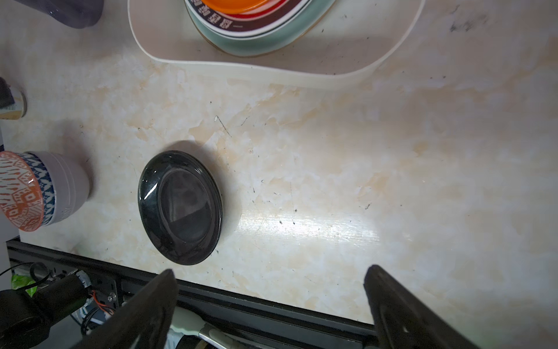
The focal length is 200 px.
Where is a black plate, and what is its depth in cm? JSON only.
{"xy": [179, 197], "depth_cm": 28.9}
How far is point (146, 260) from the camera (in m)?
0.341
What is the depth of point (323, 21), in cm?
20.8
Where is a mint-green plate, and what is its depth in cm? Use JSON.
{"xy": [262, 45], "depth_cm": 20.2}
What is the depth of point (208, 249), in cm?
26.2
